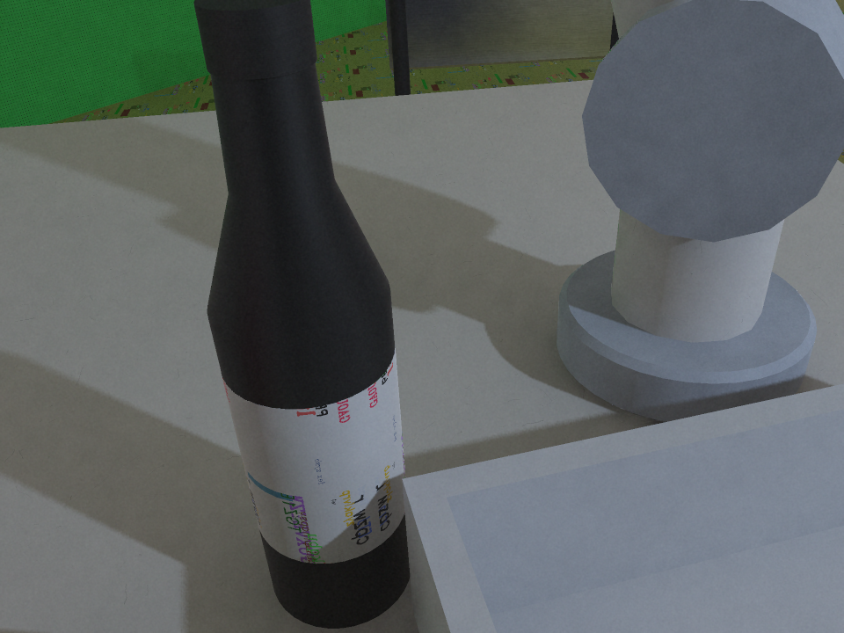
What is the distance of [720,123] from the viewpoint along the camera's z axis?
314 millimetres

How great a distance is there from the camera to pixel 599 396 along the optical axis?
1.342 ft

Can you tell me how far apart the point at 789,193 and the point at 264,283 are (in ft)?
0.731

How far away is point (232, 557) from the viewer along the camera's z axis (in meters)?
0.337

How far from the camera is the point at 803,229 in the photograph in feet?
1.828

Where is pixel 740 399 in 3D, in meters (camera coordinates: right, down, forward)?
(0.157, 0.041, 0.379)

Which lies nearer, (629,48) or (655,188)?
(629,48)

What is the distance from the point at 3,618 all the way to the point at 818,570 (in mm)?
335

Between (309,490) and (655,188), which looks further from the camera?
(655,188)

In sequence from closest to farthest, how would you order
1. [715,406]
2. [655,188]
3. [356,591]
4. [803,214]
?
[356,591]
[655,188]
[715,406]
[803,214]

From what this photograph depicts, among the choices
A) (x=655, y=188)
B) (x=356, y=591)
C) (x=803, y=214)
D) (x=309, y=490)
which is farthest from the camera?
(x=803, y=214)

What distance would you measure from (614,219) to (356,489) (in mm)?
382

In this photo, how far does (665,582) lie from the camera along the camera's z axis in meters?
0.314

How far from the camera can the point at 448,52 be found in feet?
4.379

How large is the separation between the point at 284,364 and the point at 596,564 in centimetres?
15.6

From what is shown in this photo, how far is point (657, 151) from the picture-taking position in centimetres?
33.1

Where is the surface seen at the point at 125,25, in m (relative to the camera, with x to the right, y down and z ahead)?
(-1.176, -1.152, 3.051)

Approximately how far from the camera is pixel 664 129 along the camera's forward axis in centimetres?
32.5

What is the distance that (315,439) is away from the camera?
249 mm

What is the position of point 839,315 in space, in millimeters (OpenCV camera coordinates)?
(253, -1, 468)

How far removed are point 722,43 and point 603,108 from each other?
53mm

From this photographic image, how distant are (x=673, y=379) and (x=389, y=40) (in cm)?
108.3

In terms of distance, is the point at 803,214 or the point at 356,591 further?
the point at 803,214
